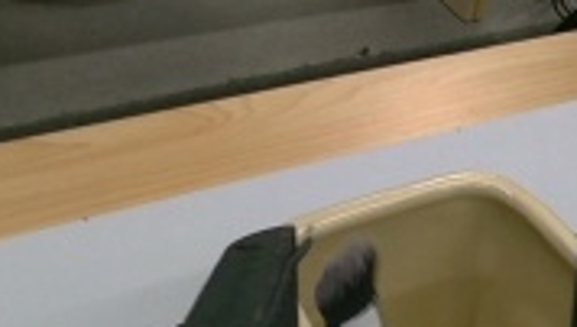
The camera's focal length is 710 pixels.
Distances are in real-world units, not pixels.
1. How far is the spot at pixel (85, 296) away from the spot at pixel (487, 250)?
17cm
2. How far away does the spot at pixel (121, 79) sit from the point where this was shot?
148cm
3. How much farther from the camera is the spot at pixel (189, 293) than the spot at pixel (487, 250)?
9cm
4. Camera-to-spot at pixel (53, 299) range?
30cm
